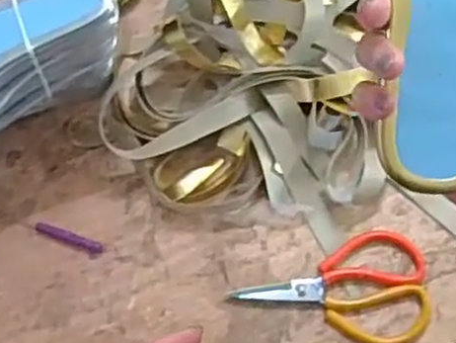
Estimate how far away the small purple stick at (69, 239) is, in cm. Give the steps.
Opposite edges: (34, 225), (103, 251)
Actual size ≈ 7.6 cm
Apparent size = √((103 − 34)² + (251 − 225)²) = 74 px
Focal length ≈ 730 px
Depth = focal length × actual size ÷ apparent size = 730 × 7.6 ÷ 74 = 75.0 cm
